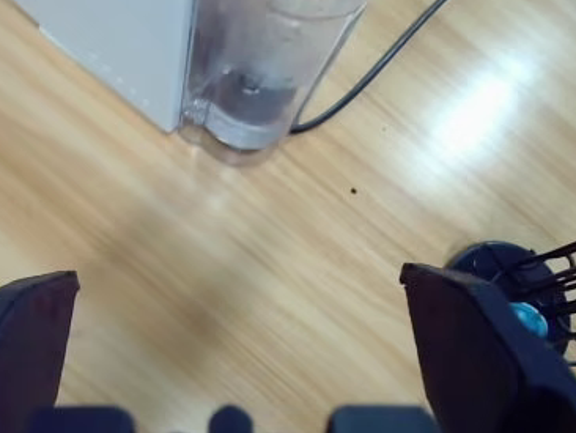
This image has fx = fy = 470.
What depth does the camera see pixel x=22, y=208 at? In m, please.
About 0.302 metres
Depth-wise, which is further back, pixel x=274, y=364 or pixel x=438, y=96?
Pixel x=438, y=96
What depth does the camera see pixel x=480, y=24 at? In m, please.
About 0.492 metres
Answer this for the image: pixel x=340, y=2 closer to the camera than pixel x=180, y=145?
Yes
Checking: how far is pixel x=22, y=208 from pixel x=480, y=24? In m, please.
About 0.434 metres
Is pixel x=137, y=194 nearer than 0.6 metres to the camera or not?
Yes
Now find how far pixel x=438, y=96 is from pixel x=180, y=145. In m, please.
About 0.231 metres
